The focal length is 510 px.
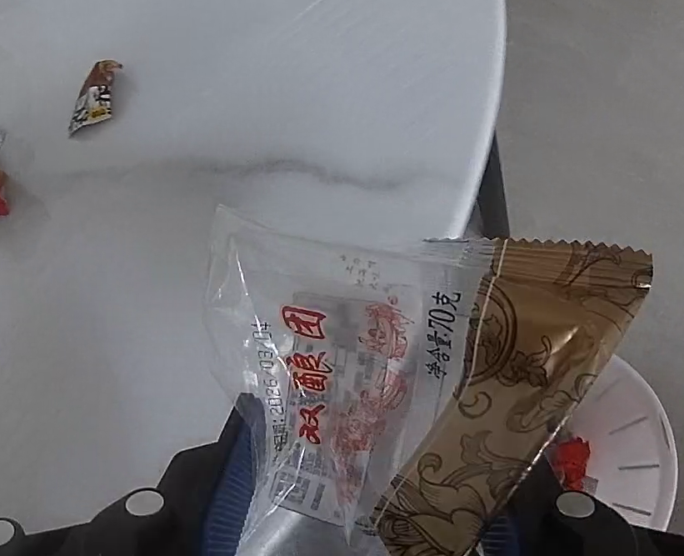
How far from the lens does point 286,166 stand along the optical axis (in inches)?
11.19

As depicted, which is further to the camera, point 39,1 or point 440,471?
point 39,1

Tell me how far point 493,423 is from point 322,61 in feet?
0.912

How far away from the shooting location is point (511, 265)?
0.098 metres

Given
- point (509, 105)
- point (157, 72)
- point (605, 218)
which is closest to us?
point (157, 72)

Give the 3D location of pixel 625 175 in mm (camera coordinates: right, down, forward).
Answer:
(622, -227, 993)

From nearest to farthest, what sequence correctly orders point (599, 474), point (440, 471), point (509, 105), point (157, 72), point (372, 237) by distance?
point (440, 471)
point (372, 237)
point (157, 72)
point (599, 474)
point (509, 105)

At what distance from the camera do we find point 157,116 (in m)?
0.336

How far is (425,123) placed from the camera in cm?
26.8

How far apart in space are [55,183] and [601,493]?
0.621 meters

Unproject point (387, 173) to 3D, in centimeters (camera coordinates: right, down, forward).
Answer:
(2.4, -5.4, 26.3)

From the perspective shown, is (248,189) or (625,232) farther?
(625,232)

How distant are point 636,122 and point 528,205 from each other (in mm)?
362

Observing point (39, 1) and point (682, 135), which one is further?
point (682, 135)

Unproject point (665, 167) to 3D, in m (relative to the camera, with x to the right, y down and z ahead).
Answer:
(0.723, -0.248, 0.969)

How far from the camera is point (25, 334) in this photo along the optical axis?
0.302 meters

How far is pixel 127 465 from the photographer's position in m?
0.247

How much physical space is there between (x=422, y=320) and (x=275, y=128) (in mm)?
223

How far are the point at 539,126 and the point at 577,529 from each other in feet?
3.862

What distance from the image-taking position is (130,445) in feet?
0.822

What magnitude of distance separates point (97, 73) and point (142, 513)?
0.376m

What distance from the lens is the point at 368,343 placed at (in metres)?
0.112

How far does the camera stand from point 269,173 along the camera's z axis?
0.938 feet
